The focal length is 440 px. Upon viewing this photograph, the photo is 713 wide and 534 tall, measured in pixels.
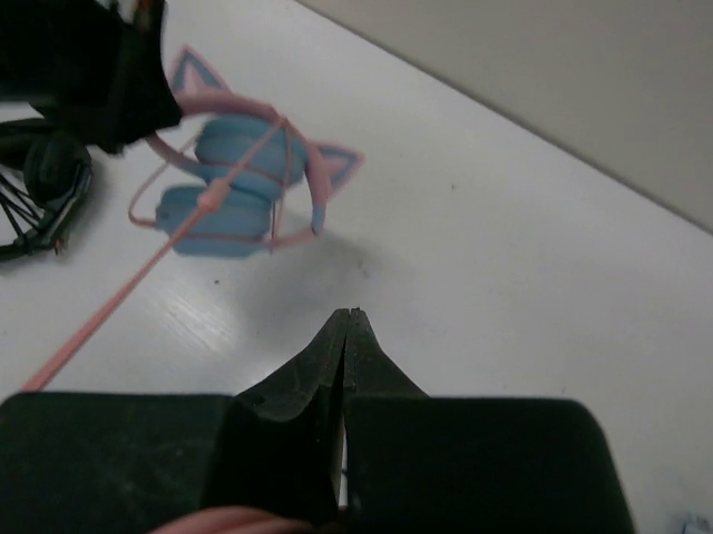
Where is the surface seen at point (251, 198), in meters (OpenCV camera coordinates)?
(-0.089, -0.050, 0.337)

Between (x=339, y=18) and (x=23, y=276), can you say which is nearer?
(x=23, y=276)

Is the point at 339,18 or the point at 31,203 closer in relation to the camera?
the point at 31,203

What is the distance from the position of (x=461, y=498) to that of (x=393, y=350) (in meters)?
0.467

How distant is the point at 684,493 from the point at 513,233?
1.076 ft

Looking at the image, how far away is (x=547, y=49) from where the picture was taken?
0.504 m

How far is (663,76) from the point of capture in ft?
1.476

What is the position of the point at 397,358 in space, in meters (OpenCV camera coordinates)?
(0.034, 0.105, 0.485)

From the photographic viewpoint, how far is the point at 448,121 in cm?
61.2

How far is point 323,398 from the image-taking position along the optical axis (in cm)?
7.7

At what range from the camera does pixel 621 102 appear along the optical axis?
1.640 ft

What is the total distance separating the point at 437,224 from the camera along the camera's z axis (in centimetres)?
55.1

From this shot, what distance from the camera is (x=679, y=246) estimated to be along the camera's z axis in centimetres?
55.4

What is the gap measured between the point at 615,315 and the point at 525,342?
11.9 cm

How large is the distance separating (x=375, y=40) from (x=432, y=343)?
18.06 inches

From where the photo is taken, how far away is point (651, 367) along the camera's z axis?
494 millimetres

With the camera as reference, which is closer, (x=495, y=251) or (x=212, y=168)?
(x=212, y=168)
